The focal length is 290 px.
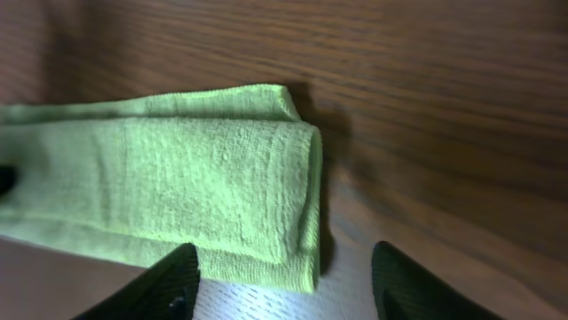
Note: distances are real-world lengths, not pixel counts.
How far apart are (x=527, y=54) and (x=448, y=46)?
0.112ft

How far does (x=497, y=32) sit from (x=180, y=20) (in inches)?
7.80

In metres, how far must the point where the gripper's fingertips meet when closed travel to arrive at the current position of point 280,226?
0.052

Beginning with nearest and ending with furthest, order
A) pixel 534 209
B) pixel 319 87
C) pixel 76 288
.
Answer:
pixel 534 209 → pixel 319 87 → pixel 76 288

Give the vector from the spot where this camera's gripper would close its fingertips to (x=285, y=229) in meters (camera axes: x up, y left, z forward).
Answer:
(-0.001, -0.002, 0.052)

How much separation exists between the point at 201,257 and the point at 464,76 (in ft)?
0.588

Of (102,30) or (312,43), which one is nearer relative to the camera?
(312,43)

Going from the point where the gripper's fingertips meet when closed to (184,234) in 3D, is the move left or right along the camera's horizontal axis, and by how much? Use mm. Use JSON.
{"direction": "left", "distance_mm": 59}

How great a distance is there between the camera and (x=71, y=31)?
0.253m

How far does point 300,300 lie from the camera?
0.164m

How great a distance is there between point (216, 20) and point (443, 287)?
0.664ft

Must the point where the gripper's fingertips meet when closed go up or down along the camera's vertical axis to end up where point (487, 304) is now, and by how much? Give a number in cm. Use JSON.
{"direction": "down", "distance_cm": 3.3}

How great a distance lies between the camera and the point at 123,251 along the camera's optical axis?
0.198 meters

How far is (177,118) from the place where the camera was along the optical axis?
181 mm

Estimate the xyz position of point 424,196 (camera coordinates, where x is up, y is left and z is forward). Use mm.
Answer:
(-19, -73, 146)

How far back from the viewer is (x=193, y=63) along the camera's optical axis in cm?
20.4

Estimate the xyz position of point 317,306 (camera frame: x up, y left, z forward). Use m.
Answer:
(-0.082, -0.020, 0.159)

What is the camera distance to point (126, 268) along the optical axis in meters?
0.208

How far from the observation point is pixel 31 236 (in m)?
0.236

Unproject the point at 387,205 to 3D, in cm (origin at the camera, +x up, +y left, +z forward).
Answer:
(-2.5, -5.6, 15.2)

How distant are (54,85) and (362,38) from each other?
266 millimetres

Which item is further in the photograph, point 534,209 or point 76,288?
point 76,288

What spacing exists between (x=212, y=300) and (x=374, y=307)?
0.324 ft

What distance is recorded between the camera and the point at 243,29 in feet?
0.628

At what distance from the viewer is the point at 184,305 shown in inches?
3.29

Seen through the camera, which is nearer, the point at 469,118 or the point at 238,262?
the point at 469,118

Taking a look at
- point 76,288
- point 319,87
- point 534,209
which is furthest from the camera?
point 76,288
